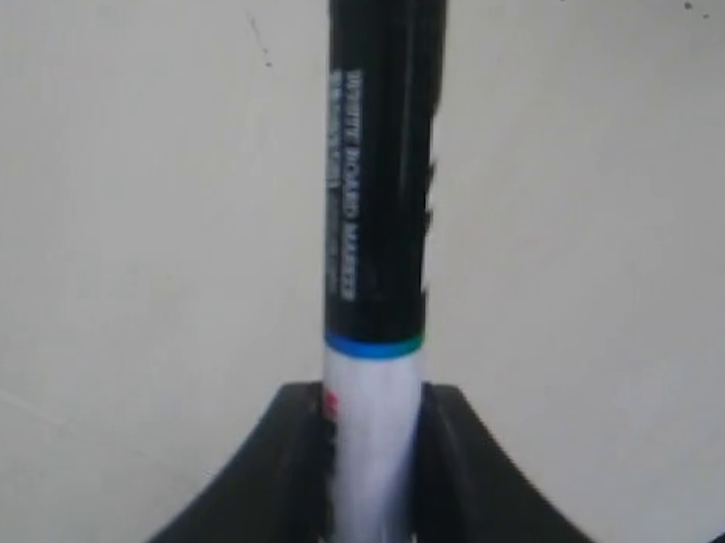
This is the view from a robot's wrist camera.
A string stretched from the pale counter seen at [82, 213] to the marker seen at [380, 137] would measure 27 cm.
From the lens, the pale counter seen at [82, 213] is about 33 cm away.
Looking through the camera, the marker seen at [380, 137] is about 9 cm away.
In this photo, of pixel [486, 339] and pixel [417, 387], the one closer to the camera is pixel [417, 387].
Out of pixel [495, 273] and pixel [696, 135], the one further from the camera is pixel [495, 273].
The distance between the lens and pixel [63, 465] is 46 cm.
